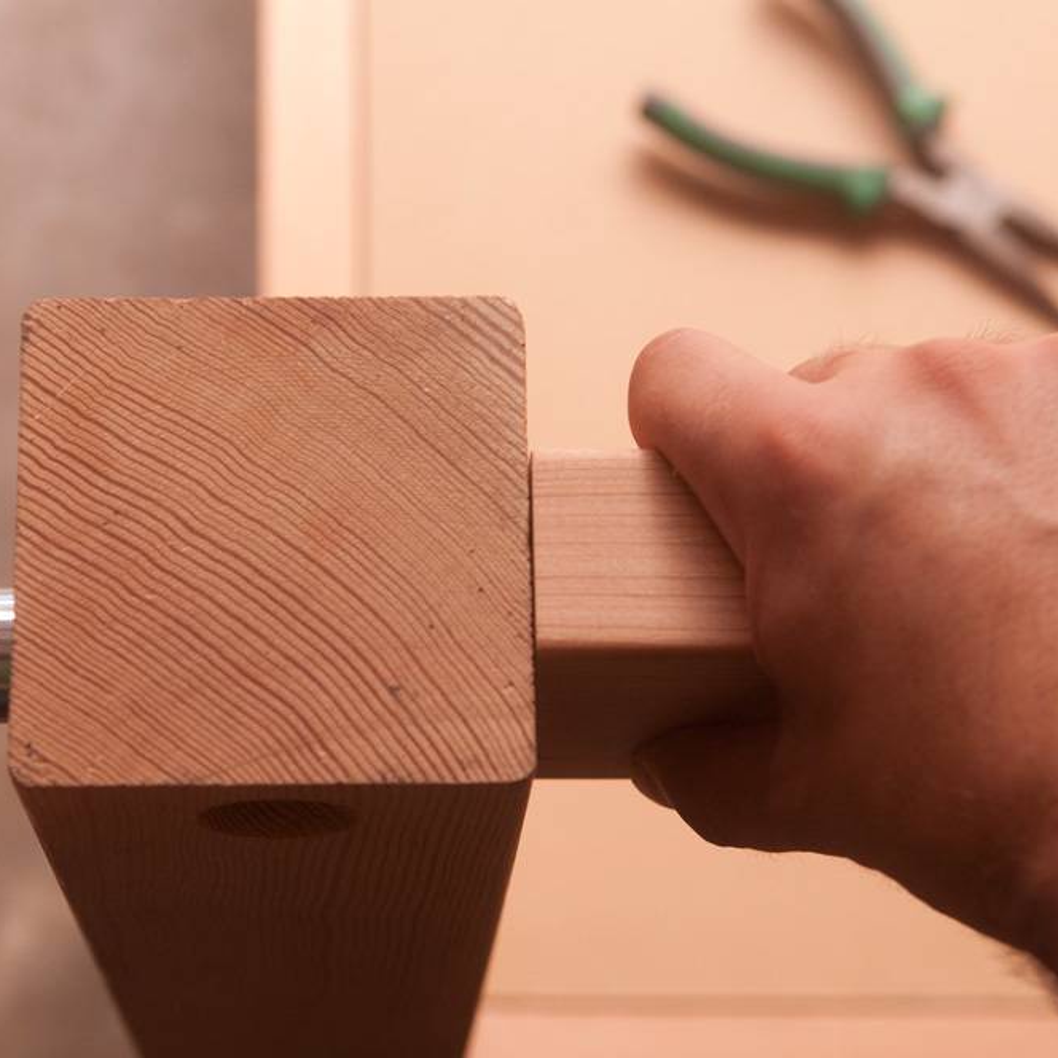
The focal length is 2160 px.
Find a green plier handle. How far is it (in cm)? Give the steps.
Pixel: (771, 163)
Edges: (641, 112), (883, 198)
Apparent size = sqrt((883 - 641)^2 + (198 - 112)^2) = 257 px
Real size ≈ 8.5 cm
Distance = focal length * real size / apparent size = 2160 * 8.5 / 257 = 71.4 cm
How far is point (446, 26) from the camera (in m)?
0.739
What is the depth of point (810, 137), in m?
0.738
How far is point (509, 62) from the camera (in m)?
0.736
